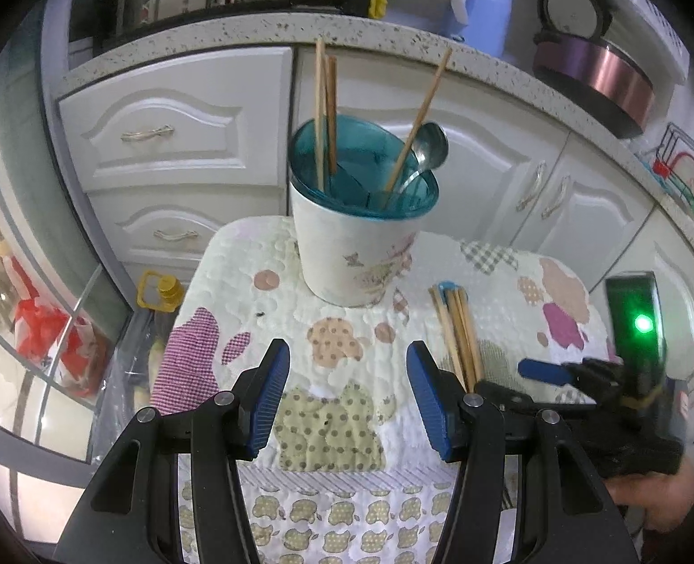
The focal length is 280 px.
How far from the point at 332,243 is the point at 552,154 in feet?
1.39

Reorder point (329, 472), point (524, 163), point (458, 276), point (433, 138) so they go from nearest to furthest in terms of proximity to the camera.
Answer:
point (329, 472), point (433, 138), point (458, 276), point (524, 163)

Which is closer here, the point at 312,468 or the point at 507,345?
the point at 312,468

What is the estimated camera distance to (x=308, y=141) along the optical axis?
20.6 centimetres

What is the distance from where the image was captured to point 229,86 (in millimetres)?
261

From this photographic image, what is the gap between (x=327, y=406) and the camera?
0.20 m

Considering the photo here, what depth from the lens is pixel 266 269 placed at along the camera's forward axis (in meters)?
0.27

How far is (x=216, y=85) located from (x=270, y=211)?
0.23 metres

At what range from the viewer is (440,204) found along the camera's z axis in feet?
1.40

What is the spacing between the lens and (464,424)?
6.7cm

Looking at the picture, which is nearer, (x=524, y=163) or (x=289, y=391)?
(x=289, y=391)

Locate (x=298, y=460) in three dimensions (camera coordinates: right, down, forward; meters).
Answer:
(-0.034, 0.126, 0.163)

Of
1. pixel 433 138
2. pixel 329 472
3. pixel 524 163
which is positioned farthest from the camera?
pixel 524 163

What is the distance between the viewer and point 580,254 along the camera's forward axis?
1.632 feet

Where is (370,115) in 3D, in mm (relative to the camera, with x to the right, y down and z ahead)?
(32, -224, 323)

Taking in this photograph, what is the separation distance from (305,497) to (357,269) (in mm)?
175

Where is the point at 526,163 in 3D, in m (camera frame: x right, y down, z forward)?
(0.297, -0.196, 0.353)

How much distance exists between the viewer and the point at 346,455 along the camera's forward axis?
171 mm

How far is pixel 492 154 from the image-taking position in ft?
1.15

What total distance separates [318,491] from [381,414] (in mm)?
77

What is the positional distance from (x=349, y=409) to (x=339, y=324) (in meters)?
0.08

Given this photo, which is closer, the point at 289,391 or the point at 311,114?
the point at 289,391

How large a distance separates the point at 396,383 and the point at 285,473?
0.11m
